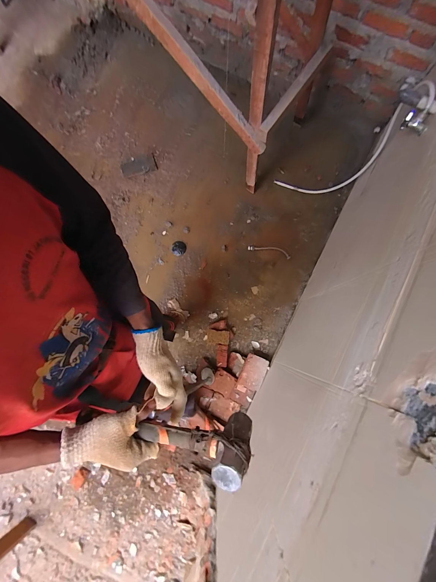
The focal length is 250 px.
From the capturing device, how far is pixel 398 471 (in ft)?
1.12

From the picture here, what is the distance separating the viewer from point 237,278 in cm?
136.8

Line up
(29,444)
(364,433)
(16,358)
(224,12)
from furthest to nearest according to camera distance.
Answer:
(224,12)
(364,433)
(29,444)
(16,358)

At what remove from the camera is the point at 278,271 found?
53.69 inches

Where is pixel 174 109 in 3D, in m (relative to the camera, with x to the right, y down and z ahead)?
(-0.255, -1.054, 1.456)

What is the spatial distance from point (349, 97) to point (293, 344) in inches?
53.41

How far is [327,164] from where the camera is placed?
1.52m

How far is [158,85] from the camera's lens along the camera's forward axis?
1431mm

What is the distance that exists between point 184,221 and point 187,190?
0.589 ft

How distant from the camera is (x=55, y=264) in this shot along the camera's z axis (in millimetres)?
249

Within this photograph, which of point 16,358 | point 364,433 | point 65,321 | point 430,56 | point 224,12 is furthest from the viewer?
point 224,12

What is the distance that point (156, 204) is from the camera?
1392 mm

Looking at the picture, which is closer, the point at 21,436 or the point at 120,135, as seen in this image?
the point at 21,436

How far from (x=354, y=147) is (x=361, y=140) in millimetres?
78

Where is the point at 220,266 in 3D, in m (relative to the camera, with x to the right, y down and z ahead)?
(0.013, -0.136, 1.369)

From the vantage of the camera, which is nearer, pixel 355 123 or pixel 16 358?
pixel 16 358

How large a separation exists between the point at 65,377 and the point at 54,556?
1.40 metres

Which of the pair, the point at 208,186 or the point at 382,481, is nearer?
the point at 382,481

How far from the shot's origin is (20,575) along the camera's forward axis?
3.514 ft

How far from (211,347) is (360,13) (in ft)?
5.24

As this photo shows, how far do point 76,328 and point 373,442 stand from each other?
480 millimetres

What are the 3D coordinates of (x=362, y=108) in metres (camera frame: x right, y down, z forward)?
(0.789, -0.997, 1.370)

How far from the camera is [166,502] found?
1.12 metres
